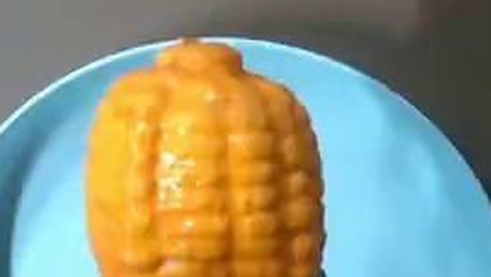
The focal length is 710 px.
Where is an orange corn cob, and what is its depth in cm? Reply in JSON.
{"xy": [204, 184], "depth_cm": 11.6}
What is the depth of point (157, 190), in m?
0.12
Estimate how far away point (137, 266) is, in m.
0.12
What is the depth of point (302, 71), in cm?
21.5
